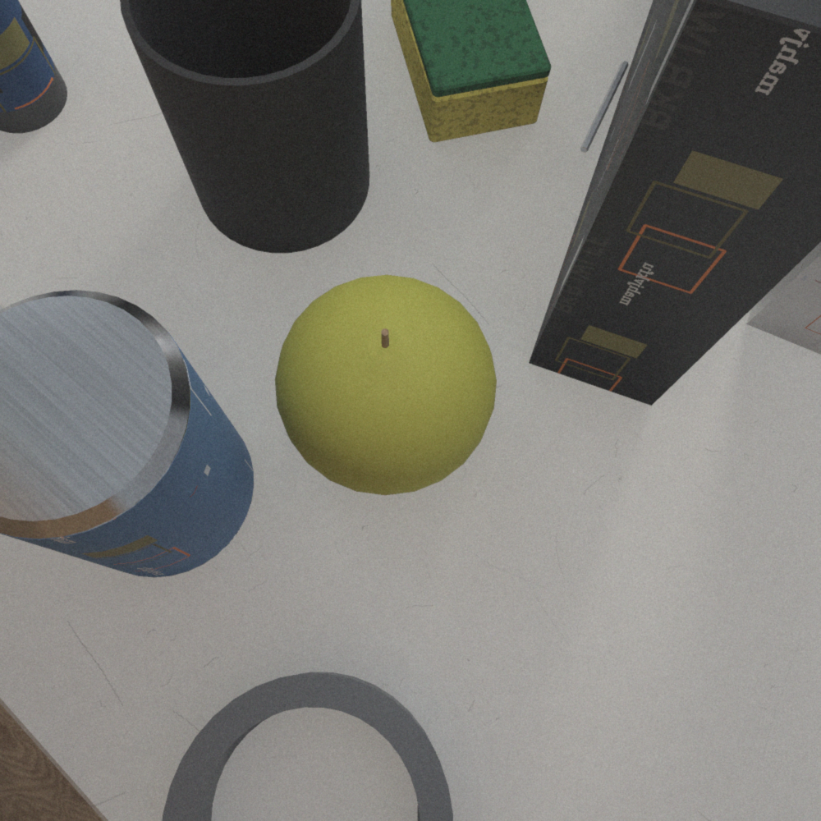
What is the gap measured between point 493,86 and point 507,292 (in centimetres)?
9.4

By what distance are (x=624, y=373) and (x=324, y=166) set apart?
0.150m

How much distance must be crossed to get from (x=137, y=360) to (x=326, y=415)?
6.5 cm

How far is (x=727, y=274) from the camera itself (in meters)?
0.222

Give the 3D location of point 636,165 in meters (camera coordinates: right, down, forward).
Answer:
(0.060, -0.065, 0.194)

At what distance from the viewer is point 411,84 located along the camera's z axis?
1.238ft

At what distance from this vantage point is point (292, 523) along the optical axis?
30.5 centimetres

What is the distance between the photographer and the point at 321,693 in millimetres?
262

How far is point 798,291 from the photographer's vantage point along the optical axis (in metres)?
0.302

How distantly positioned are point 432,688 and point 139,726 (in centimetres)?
11.2

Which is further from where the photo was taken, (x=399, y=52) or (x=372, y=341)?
(x=399, y=52)

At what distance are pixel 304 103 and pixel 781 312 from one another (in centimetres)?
21.8

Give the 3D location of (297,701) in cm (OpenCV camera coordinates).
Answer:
(-4.0, 10.3, 26.1)

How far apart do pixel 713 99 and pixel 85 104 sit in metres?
0.318

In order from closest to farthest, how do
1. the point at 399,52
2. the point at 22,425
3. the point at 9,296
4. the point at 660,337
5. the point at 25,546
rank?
1. the point at 22,425
2. the point at 660,337
3. the point at 25,546
4. the point at 9,296
5. the point at 399,52

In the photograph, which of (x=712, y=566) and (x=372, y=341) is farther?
(x=712, y=566)

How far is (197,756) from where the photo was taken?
0.834ft

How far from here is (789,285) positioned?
0.302 m

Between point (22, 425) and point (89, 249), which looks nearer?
point (22, 425)

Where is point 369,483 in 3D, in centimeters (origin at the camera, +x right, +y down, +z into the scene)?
(-1.5, 2.6, 26.3)

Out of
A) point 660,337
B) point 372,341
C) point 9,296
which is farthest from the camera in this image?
point 9,296

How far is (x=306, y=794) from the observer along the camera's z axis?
27.3 cm

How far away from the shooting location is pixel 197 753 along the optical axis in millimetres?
255
